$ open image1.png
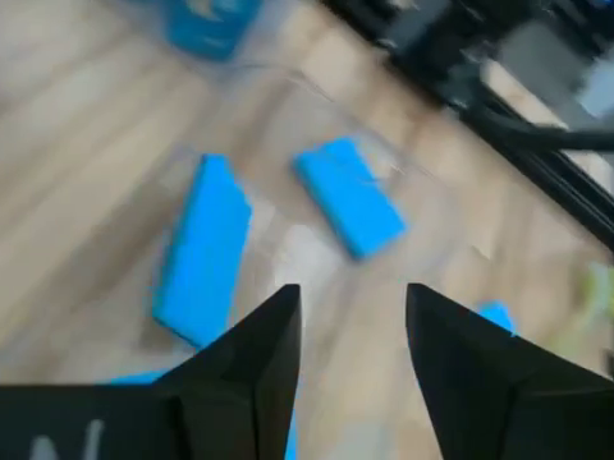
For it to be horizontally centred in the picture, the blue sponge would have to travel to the right.
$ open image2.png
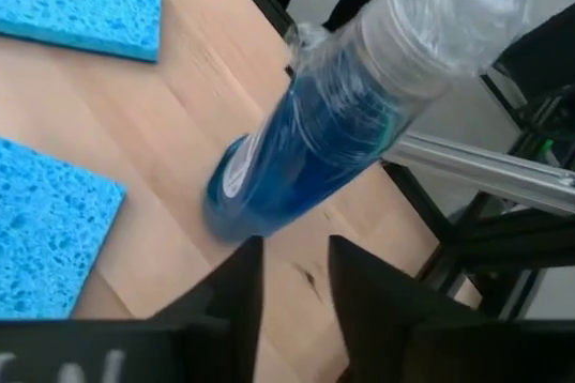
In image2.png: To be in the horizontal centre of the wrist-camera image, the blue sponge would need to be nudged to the right.
